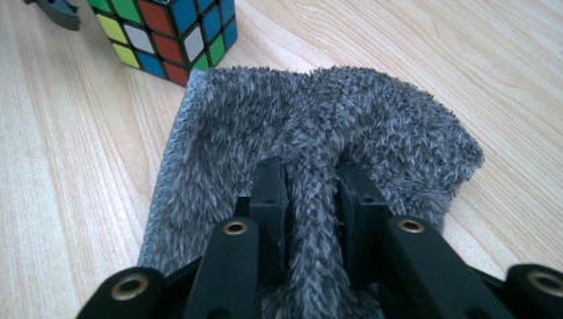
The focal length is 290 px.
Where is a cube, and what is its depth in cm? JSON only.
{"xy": [170, 36], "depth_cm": 14.5}
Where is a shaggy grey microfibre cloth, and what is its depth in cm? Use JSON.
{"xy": [259, 114], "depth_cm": 11.6}
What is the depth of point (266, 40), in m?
0.202
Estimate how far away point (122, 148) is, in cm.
15.4
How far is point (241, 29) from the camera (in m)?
0.207
